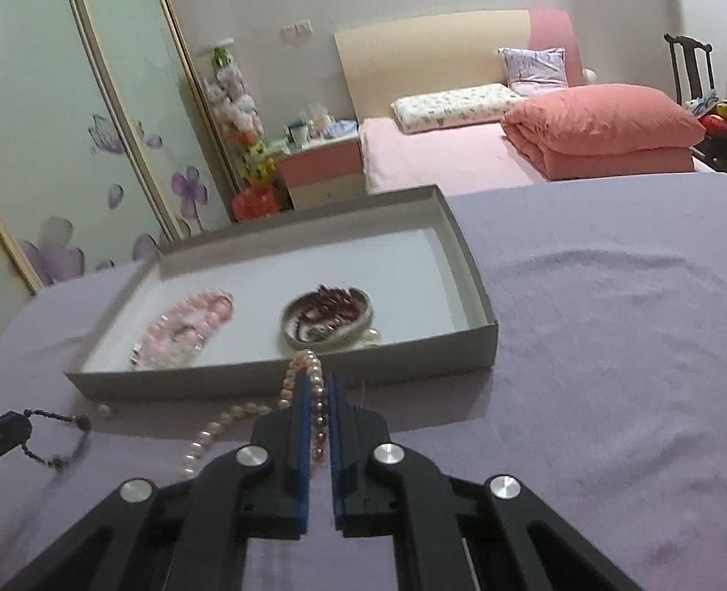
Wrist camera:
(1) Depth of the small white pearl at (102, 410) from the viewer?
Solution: It's about 9.0 in away.
